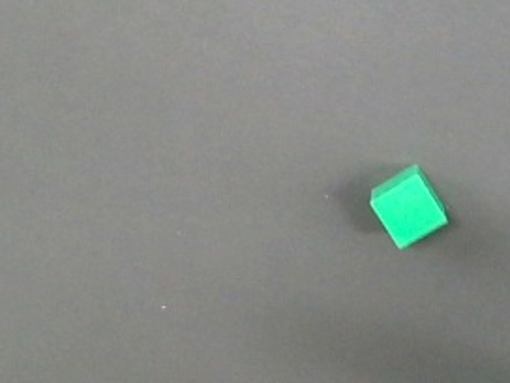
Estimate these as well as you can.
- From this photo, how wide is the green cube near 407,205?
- 3.8 cm
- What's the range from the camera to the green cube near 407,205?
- 45.6 cm
